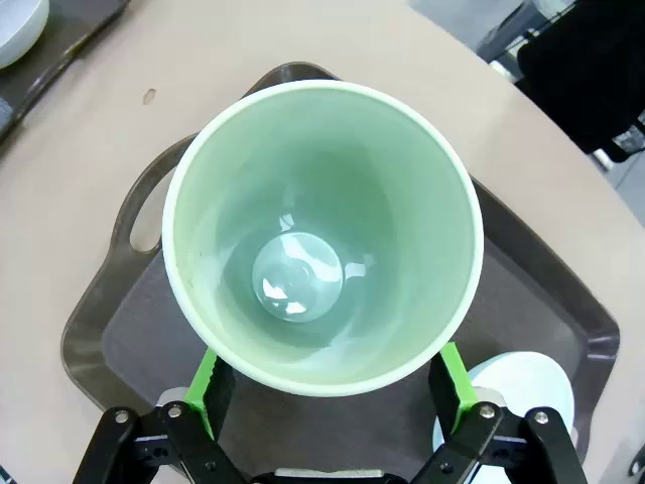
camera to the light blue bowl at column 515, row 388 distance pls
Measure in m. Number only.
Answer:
0.21
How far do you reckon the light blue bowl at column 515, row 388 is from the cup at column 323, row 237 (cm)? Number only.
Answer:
16
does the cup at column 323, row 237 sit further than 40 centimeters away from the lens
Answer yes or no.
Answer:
no
